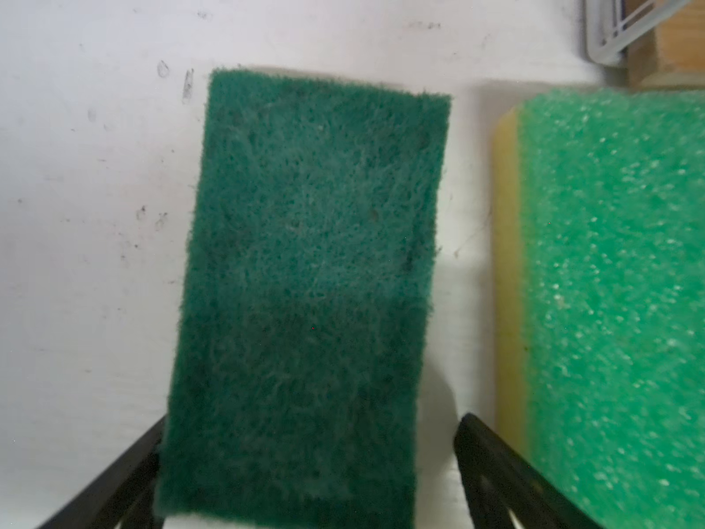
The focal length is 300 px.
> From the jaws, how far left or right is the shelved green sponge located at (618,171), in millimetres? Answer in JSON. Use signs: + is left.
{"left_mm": -83}
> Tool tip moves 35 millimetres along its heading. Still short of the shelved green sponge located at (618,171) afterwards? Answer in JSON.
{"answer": false}
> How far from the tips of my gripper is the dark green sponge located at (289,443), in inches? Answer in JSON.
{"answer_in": 0.7}
